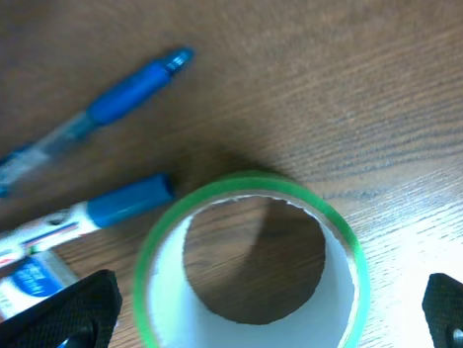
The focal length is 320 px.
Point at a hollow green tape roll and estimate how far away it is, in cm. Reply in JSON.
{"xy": [178, 323], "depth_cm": 13.5}
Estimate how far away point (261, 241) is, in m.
0.169
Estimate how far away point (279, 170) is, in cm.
16.7
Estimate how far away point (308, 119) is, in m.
0.167
